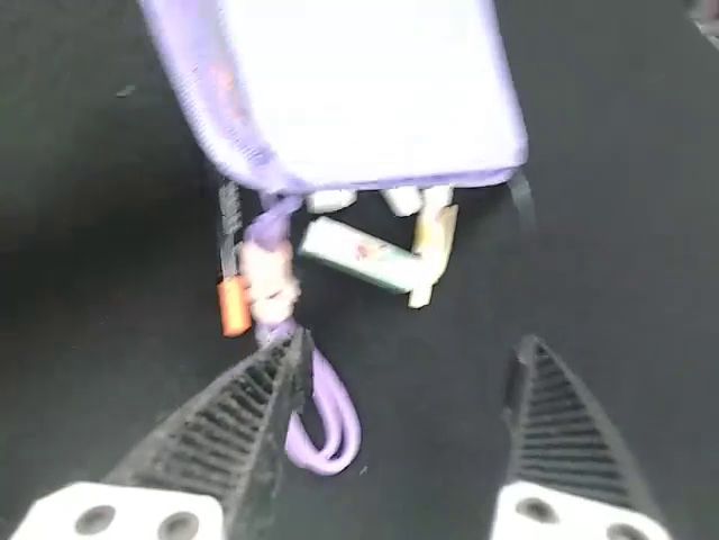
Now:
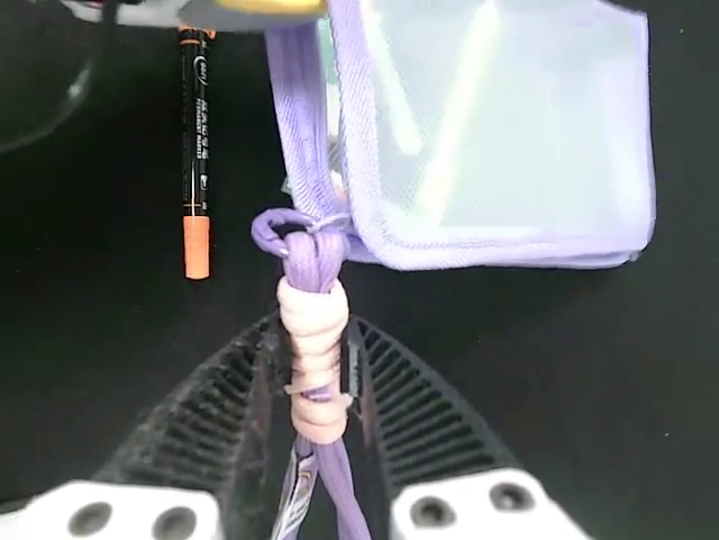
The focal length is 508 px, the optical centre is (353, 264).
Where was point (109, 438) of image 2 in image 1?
hidden
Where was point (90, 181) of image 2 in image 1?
[138, 265]
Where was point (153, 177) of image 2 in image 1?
[190, 254]
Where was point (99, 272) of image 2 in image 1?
[152, 341]
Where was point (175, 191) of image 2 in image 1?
[209, 264]
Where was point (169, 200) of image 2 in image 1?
[204, 272]
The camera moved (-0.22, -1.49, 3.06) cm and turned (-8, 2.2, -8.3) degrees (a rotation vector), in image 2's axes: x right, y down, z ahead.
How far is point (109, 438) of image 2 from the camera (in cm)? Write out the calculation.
In image 1: hidden, so can't triangulate
Estimated depth ≈ 20.8 cm
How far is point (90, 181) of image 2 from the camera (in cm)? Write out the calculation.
In image 1: (138, 265)
Lens distortion: small
Without the rotation = (138, 265) rotated by (8, -2.2, 8.3) degrees = (119, 160)
Shift in x = 119 - 90 = 29 px
Pixels from centre = 119 - 353 = -234 px
Depth = (focal length × move right - pixels from centre × move ahead) / shift = (508 × (-0.22) - (-234) × 3.06) / 29 = (-111.76 - (-716.04)) / 29 = 604.28 / 29 = 20.8 cm
